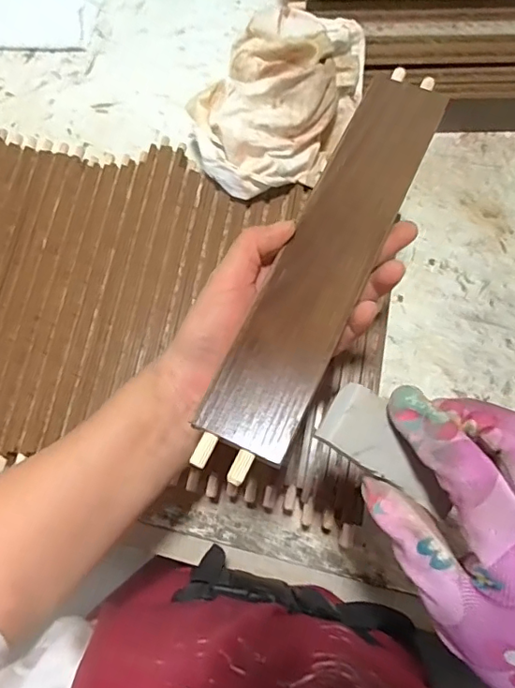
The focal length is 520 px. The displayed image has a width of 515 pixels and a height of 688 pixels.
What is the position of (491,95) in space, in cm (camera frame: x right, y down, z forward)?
(21.8, -23.2, 48.5)

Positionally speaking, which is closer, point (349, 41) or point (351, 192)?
point (351, 192)

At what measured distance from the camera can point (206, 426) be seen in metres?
0.26

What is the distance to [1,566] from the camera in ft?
0.86

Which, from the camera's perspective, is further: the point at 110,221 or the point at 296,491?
the point at 110,221

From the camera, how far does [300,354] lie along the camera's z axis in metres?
0.27

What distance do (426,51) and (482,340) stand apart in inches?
10.95

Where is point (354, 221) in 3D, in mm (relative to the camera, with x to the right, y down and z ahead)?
(55, -69, 296)

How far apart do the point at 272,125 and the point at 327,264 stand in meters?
0.19

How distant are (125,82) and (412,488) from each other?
51.1 cm

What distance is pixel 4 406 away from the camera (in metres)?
0.41

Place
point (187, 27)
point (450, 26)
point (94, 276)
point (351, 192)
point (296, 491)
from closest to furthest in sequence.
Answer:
point (351, 192), point (296, 491), point (94, 276), point (450, 26), point (187, 27)

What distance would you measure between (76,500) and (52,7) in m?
0.56

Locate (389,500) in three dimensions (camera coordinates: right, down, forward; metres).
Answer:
(0.059, 0.069, 0.231)

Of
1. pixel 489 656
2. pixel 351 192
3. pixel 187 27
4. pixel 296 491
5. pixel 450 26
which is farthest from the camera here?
pixel 187 27

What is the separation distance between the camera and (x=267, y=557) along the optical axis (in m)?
0.42

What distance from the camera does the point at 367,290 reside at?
300 millimetres

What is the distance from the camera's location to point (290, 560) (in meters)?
0.42

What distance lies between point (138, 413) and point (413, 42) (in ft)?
1.45

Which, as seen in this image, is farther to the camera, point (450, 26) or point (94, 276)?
point (450, 26)

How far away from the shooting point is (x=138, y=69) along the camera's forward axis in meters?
0.56

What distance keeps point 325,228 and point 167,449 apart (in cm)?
15.2

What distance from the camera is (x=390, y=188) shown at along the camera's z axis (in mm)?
308
